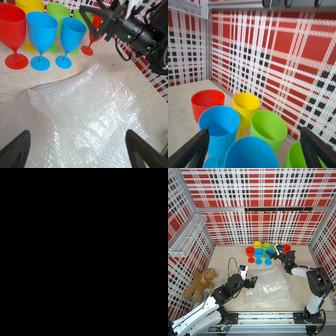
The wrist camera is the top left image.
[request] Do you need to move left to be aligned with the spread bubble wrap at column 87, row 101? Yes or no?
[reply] no
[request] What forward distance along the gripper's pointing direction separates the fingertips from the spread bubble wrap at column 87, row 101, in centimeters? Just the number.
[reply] 22.4
